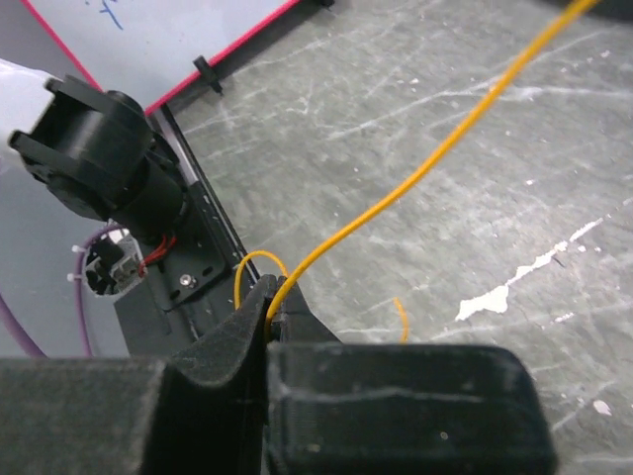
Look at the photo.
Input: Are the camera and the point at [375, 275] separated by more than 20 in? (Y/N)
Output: N.
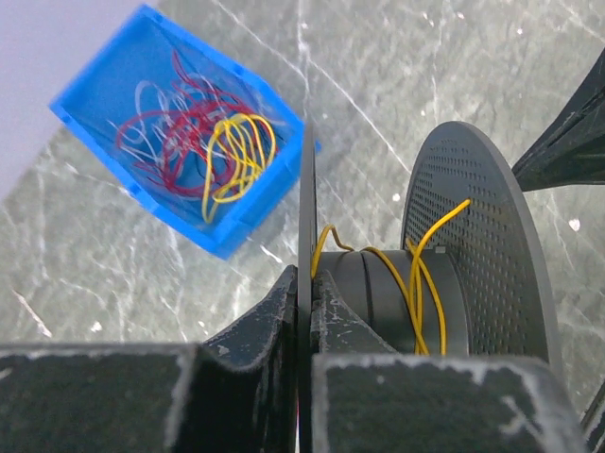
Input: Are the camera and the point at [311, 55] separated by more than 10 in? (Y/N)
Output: Y.
